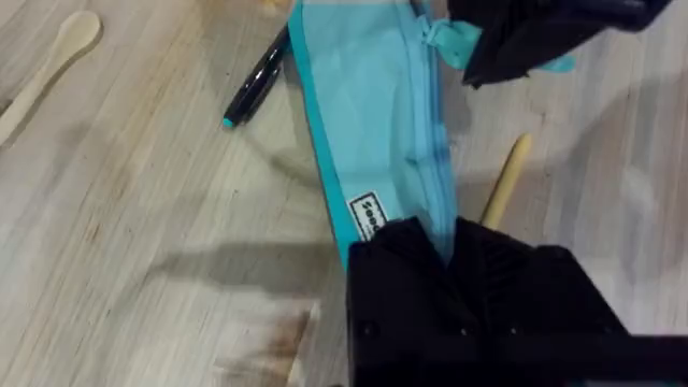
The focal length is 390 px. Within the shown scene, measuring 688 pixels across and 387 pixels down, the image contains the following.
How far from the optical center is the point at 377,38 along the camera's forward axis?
0.19m

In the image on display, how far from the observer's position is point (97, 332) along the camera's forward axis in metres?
0.24

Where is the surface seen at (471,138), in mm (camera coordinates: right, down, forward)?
(96, -44, 289)

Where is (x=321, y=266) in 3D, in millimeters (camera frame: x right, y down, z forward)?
(-12, 45, 257)

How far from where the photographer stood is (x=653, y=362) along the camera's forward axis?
0.10 metres

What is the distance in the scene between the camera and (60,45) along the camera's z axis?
0.27m

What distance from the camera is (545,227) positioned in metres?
0.28

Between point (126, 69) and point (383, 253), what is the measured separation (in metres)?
0.23

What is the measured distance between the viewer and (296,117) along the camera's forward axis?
11.02 inches

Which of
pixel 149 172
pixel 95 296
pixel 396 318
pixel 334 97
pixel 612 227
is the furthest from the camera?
pixel 612 227

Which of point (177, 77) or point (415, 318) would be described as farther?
point (177, 77)

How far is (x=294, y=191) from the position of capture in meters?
0.27

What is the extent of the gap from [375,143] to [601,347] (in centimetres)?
12.9

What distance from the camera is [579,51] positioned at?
316mm

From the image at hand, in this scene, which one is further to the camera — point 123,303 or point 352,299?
point 123,303

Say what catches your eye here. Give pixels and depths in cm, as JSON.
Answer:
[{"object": "pale wooden spoon", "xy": [48, 59], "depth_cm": 27.1}, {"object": "label", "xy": [369, 215], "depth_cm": 21.6}, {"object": "black pen", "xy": [258, 74], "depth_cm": 27.7}]

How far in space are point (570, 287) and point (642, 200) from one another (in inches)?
8.14

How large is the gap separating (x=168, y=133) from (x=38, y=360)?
0.514 ft
